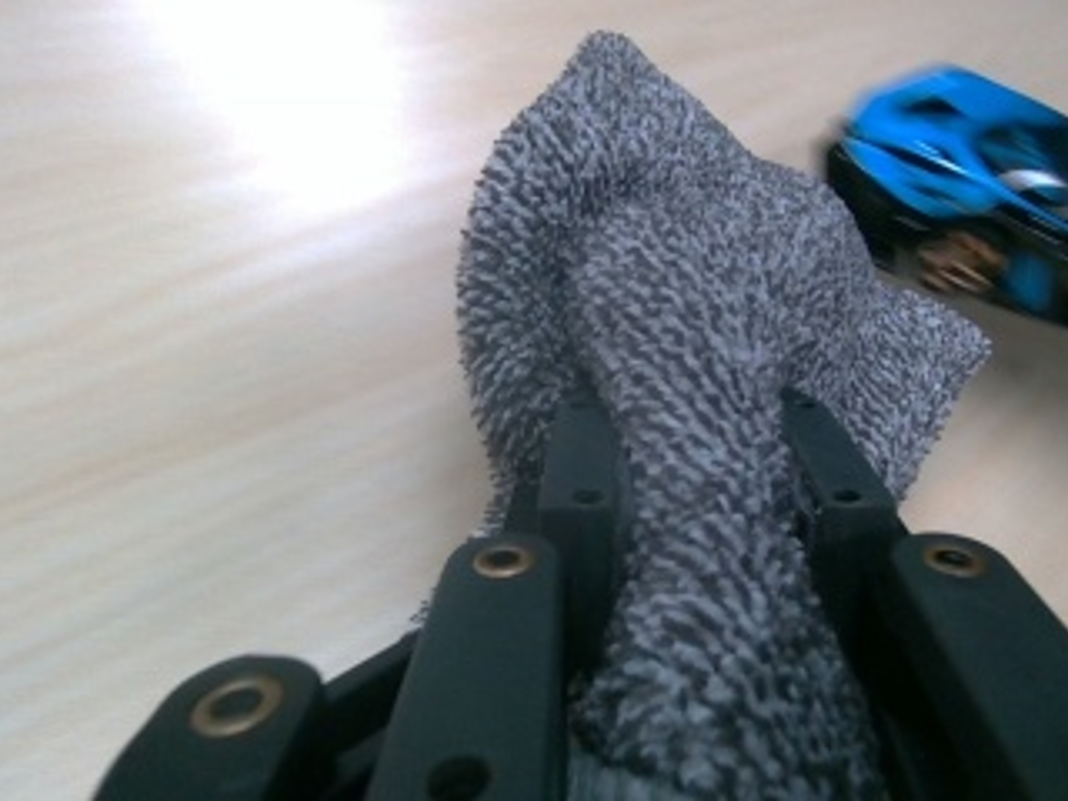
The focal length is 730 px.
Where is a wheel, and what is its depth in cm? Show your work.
Location: (959, 258)
Endpoints: (919, 260), (1006, 260)
Apparent span = 1006 - 919 = 87 px
True span: about 1.9 cm
Distance from the camera = focal length * true span / apparent span = 730 * 1.9 / 87 = 15.9 cm
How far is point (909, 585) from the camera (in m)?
0.067
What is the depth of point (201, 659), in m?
0.129
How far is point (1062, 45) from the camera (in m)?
0.377
